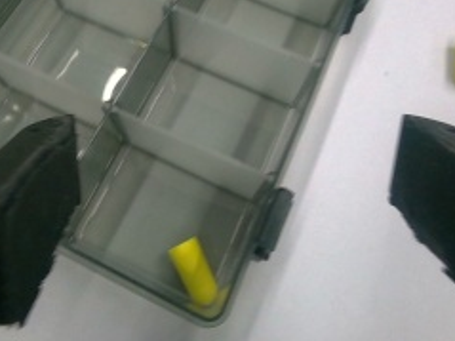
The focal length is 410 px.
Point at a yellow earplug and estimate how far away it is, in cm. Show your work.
Location: (195, 271)
Endpoints: (181, 281), (209, 266)
Size in pixels = √((209 − 181)² + (281 − 266)²) = 32 px
Physical size ≈ 1.2 cm
Distance from the camera = focal length × physical size / size in pixels = 410 × 1.2 / 32 = 15.4 cm
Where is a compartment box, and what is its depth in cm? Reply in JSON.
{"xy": [197, 56], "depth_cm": 19.2}
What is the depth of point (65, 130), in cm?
9.0
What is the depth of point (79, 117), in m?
0.19
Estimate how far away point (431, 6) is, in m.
0.22
